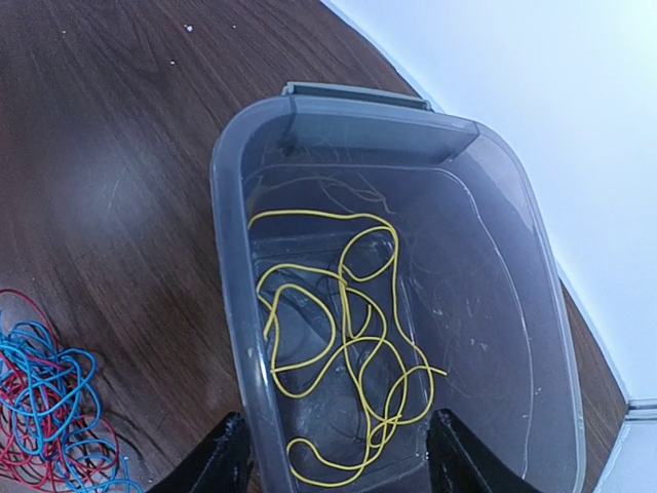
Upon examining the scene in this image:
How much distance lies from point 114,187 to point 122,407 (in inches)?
6.19

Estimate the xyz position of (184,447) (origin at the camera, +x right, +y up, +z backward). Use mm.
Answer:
(-99, -134, -189)

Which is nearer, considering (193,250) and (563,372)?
(563,372)

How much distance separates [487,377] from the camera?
20.1cm

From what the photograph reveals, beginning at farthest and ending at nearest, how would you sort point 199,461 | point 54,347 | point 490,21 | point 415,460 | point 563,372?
1. point 490,21
2. point 415,460
3. point 54,347
4. point 563,372
5. point 199,461

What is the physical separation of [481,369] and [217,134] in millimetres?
265

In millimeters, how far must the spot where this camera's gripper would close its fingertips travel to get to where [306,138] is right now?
120

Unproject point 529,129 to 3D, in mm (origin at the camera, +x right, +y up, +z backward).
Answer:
(213, 124, -325)

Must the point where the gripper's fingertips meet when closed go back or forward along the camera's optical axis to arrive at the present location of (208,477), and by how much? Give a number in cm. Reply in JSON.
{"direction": "back", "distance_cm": 3.2}

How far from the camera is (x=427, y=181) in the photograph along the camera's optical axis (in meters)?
0.216

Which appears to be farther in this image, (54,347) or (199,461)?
(54,347)

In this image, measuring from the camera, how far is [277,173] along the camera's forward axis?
0.173 m

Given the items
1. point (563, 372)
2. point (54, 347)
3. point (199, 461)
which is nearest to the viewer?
point (199, 461)

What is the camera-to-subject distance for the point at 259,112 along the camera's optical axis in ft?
0.426

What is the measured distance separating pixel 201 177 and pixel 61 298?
13.9 centimetres

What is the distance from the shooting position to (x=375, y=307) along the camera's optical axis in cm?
25.8

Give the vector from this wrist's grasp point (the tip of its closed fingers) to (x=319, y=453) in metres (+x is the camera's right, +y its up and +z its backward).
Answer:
(-0.011, -0.090, -0.119)

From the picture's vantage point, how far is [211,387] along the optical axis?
0.685 feet

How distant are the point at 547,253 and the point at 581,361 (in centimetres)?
29.7

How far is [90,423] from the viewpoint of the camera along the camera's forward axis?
0.170m

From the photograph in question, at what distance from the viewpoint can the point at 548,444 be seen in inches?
5.91

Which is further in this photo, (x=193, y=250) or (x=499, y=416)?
(x=193, y=250)

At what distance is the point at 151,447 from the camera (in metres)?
0.181

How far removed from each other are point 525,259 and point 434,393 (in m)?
0.129

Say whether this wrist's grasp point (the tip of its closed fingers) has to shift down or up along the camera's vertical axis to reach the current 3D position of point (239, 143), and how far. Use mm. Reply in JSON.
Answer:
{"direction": "up", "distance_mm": 92}

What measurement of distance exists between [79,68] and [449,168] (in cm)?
33.2

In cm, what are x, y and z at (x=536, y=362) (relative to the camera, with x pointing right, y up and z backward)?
(11.6, -6.7, -16.8)
